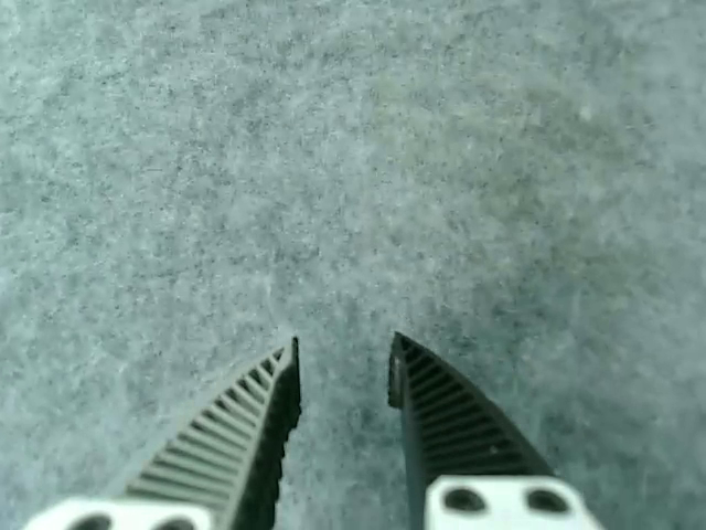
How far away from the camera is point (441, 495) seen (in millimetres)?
77

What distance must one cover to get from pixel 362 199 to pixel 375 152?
1.7 centimetres

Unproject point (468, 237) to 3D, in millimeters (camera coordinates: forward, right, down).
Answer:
(160, 40, -7)

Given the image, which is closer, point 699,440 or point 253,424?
point 253,424

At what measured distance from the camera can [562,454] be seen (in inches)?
5.64

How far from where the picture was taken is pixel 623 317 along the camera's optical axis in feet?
0.485

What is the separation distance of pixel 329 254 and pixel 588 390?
0.286ft

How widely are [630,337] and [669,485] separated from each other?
42 millimetres

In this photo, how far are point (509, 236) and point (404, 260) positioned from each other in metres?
0.033

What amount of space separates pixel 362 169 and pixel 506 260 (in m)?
0.056

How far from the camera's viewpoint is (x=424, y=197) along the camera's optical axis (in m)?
0.165

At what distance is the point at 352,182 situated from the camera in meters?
0.169

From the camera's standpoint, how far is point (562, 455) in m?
0.143

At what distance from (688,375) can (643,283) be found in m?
0.028

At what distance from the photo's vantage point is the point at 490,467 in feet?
0.289

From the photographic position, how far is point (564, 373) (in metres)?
0.147

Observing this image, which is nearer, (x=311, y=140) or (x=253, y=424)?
(x=253, y=424)

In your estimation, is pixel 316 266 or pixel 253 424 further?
pixel 316 266

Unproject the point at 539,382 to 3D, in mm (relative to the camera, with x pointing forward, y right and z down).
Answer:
(147, 58, 35)

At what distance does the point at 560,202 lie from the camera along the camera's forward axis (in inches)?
6.24

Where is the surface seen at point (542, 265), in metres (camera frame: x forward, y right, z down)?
(0.155, 0.061, 0.001)
